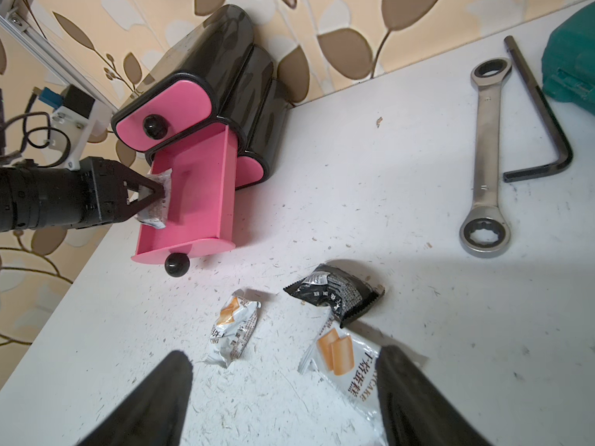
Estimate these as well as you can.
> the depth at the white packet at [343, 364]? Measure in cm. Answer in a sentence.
Relative to the camera, the white packet at [343, 364] sits at a depth of 21.1 cm.
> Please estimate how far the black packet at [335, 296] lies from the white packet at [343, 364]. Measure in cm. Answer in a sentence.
The distance of the black packet at [335, 296] from the white packet at [343, 364] is about 5.1 cm.
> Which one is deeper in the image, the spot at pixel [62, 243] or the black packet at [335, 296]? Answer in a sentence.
Measured from the camera, the farther of the black packet at [335, 296] and the spot at pixel [62, 243] is the spot at pixel [62, 243].
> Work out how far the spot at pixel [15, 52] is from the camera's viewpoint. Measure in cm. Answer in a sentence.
The distance between the lens and the spot at pixel [15, 52] is 53.9 cm.
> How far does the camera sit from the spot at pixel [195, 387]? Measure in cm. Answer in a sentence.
The photo places the spot at pixel [195, 387] at a depth of 28.0 cm.
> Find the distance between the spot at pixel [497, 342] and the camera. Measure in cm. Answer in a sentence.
The spot at pixel [497, 342] appears at a camera distance of 18.9 cm.
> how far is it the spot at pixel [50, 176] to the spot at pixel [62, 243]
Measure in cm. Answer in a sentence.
The vector from the spot at pixel [50, 176] to the spot at pixel [62, 243] has a length of 51.7 cm.
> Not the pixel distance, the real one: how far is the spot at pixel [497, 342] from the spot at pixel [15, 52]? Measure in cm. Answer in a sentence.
distance from the spot at pixel [497, 342] to the spot at pixel [15, 52] is roughly 96.2 cm
